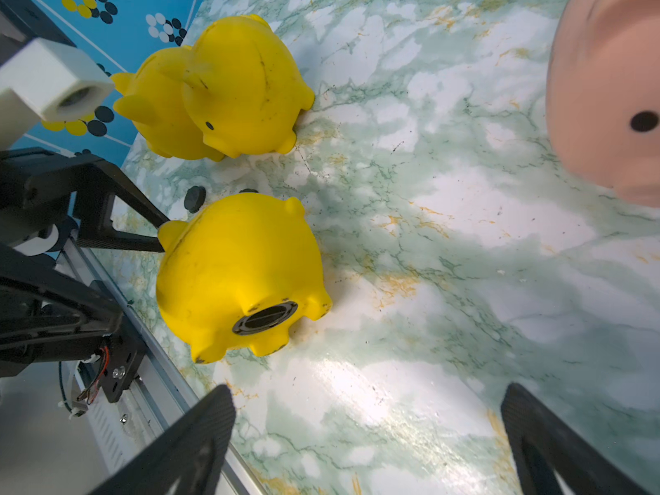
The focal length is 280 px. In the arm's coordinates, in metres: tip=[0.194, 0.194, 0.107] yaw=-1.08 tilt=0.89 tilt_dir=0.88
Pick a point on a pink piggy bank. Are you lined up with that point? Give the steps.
Pink piggy bank: at (644, 99)
Going straight down, the gripper lands at: (428, 376)
Offset right in the picture ≈ 0.102 m
Offset up in the picture ≈ 0.093 m
Picture right, in the arm's axes = (cos(yaw), sin(yaw)) = (cos(-1.08), sin(-1.08)) = (0.471, -0.882)
Picture up, in the arm's axes = (-sin(yaw), cos(yaw)) = (0.882, 0.471)
Move = offset right · picture right + offset up · picture up = 0.102 · (0.471, -0.882) + 0.093 · (0.882, 0.471) = (0.130, -0.046) m
Goal = tip + move = (0.194, 0.194) + (0.130, -0.046) = (0.324, 0.148) m
Length of the move = √(0.130² + (-0.046)²) = 0.138 m
Lined up (within 0.02 m)? 0.138 ≥ 0.02, so no
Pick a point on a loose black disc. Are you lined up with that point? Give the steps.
Loose black disc: at (195, 197)
Going straight down, the gripper lands at: (428, 376)
Offset right in the picture ≈ -0.274 m
Offset up in the picture ≈ 0.179 m
Picture right, in the arm's axes = (cos(yaw), sin(yaw)) = (cos(-1.08), sin(-1.08)) = (0.471, -0.882)
Picture up, in the arm's axes = (-sin(yaw), cos(yaw)) = (0.882, 0.471)
Move = offset right · picture right + offset up · picture up = -0.274 · (0.471, -0.882) + 0.179 · (0.882, 0.471) = (0.029, 0.326) m
Goal = tip + move = (0.194, 0.194) + (0.029, 0.326) = (0.223, 0.520) m
Length of the move = √(0.029² + 0.326²) = 0.327 m
Lined up (within 0.02 m)? 0.327 ≥ 0.02, so no
